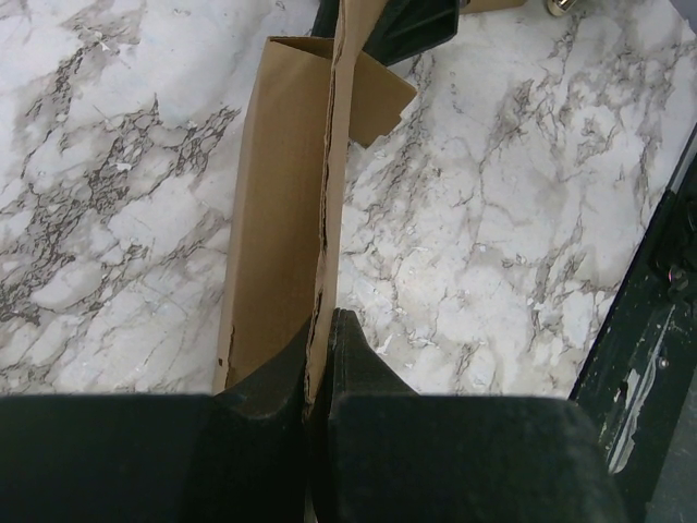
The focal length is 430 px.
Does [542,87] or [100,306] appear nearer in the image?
[100,306]

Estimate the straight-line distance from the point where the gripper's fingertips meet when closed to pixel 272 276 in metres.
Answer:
0.069

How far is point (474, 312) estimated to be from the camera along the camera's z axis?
365 millimetres

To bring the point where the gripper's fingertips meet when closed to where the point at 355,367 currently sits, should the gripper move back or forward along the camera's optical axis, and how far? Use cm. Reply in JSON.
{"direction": "back", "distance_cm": 5.7}

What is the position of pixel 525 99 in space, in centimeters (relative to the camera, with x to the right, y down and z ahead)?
(17.6, -17.0, 43.1)

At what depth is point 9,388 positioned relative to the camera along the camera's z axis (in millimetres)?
241

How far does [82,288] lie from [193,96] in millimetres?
153

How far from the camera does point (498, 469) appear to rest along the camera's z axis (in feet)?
0.099

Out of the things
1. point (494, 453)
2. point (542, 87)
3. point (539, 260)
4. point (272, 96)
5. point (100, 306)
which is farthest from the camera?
point (542, 87)

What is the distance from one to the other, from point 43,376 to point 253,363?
0.465 ft

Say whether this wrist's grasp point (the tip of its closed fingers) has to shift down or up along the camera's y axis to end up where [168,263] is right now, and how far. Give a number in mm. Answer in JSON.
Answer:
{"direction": "up", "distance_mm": 21}

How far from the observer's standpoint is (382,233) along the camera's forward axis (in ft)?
1.133

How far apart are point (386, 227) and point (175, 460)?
1.060ft

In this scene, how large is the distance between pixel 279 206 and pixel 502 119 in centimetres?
29.3

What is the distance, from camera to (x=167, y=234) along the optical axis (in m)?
0.285

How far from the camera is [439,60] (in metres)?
0.397

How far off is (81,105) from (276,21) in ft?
0.530

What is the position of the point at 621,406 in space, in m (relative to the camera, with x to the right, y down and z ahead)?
(0.261, 0.135, 0.410)

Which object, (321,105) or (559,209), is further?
(559,209)

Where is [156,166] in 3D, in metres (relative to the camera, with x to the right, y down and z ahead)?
(-0.134, -0.069, 0.290)

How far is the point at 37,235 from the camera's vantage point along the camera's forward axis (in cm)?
25.8

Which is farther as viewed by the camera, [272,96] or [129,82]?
[129,82]

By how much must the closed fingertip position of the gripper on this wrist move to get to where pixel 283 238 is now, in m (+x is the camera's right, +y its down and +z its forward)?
(-0.027, -0.033, 0.064)

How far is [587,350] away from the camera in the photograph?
40.7 cm

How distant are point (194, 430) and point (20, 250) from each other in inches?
11.47

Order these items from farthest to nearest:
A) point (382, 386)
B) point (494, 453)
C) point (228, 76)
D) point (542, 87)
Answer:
point (542, 87), point (228, 76), point (382, 386), point (494, 453)

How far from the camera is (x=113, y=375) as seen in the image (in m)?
0.261
